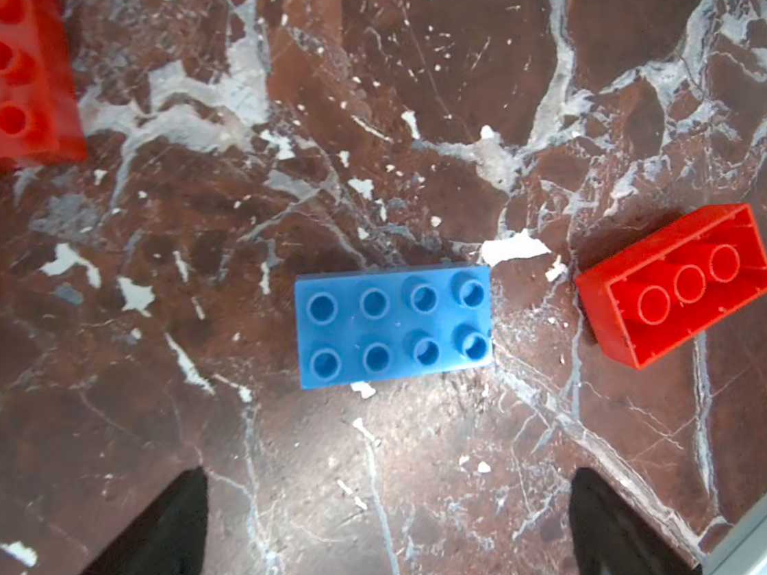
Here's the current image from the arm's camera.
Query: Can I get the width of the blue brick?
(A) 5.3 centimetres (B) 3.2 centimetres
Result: B
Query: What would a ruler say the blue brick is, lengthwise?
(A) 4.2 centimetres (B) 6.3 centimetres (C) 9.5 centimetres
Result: B
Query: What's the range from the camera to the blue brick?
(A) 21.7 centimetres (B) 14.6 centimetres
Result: B
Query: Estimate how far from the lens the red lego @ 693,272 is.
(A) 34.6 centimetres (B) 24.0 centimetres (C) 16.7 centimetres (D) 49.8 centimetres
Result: C
